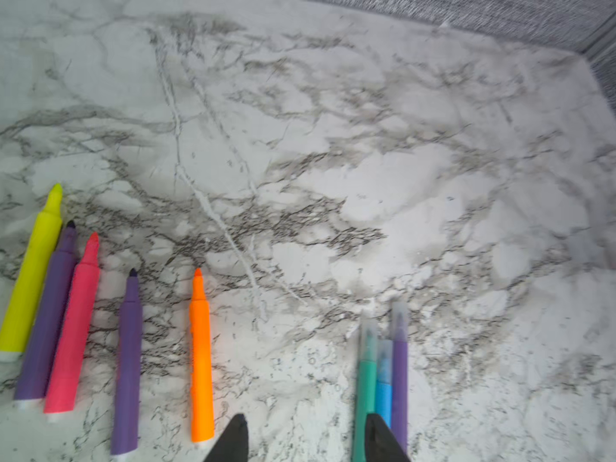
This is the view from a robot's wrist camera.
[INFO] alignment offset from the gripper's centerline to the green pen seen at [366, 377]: right: 5.5 cm, down: 10.6 cm
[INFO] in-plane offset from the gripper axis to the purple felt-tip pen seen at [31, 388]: left: 17.2 cm, down: 6.0 cm
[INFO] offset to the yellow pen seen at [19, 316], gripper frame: left: 18.8 cm, down: 2.8 cm, forward: 9.3 cm
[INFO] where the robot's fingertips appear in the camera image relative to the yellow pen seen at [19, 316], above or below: below
